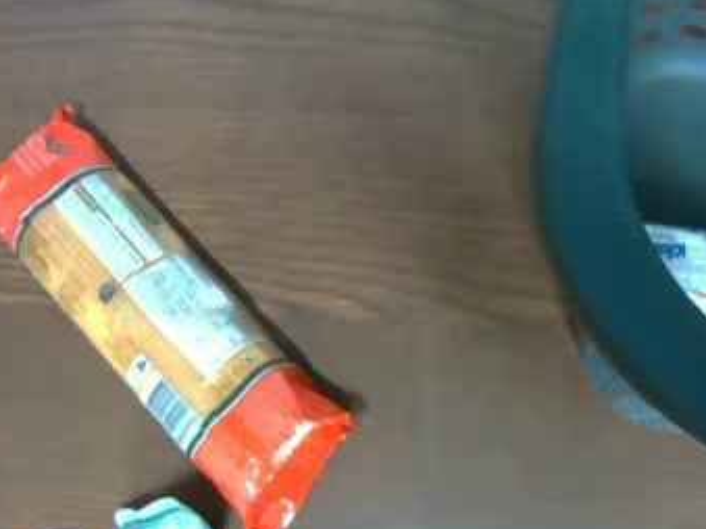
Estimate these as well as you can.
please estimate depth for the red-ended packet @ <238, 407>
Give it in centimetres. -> I'd say 37.5 cm.
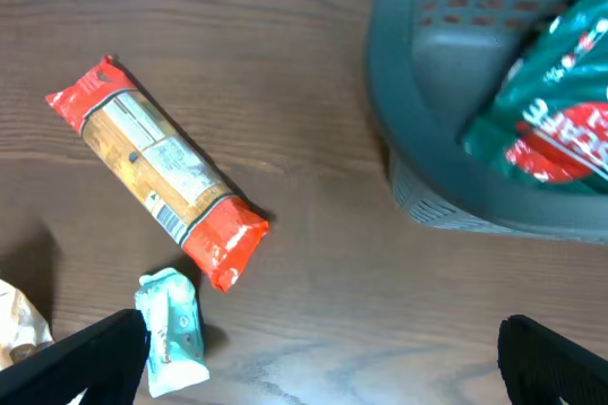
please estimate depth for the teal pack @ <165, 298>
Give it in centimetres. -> I'd say 35.6 cm.
